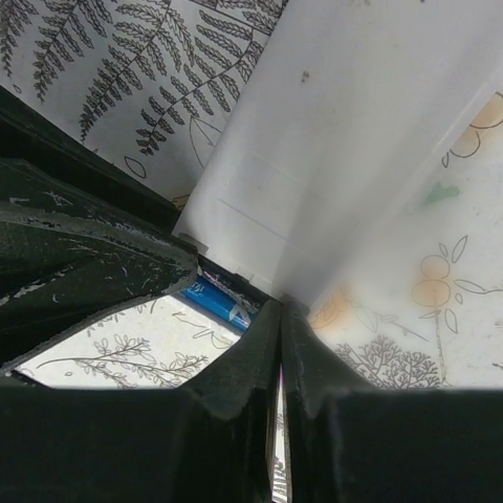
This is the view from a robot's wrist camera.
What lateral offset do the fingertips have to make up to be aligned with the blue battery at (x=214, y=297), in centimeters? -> 2.3 left
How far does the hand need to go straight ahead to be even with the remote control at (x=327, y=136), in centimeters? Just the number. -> 1.8
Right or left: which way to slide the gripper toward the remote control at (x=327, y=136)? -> right
